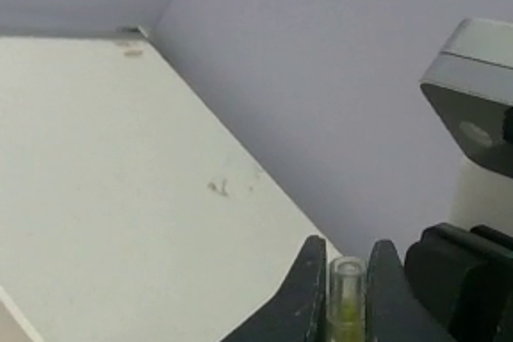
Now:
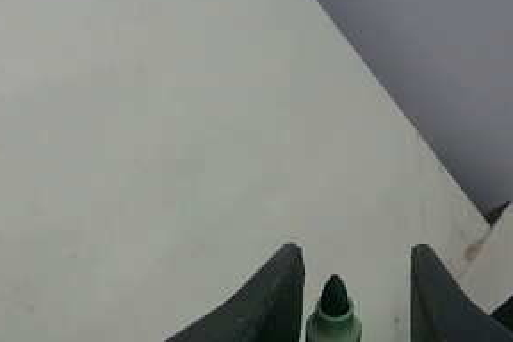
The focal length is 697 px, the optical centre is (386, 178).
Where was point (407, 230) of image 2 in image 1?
out of view
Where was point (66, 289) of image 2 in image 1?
out of view
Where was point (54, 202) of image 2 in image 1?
out of view
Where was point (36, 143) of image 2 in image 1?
out of view
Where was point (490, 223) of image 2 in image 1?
out of view
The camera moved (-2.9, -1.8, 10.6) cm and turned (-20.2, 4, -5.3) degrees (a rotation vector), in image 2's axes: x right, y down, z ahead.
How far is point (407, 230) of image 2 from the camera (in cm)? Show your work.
Same point in image 1: out of view, so can't triangulate
Estimated depth ≈ 61.8 cm
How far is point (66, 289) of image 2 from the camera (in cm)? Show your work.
Same point in image 1: out of view, so can't triangulate
Estimated depth ≈ 37.7 cm
